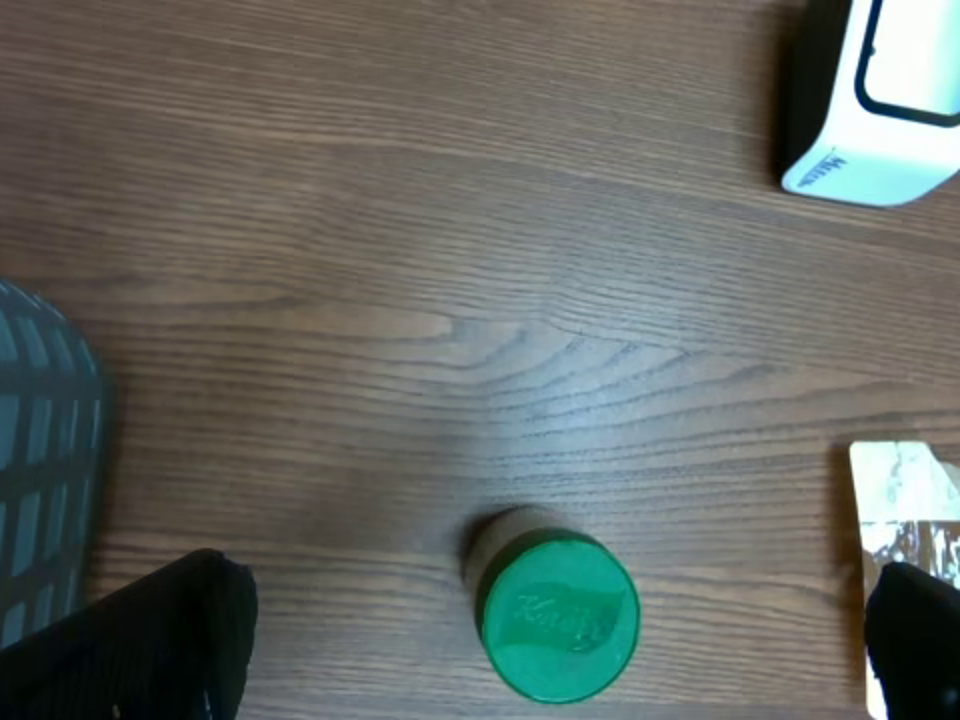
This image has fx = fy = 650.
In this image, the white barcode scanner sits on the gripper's right.
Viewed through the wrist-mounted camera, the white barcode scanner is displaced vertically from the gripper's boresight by 6 centimeters up.
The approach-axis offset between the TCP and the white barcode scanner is 29 centimeters.
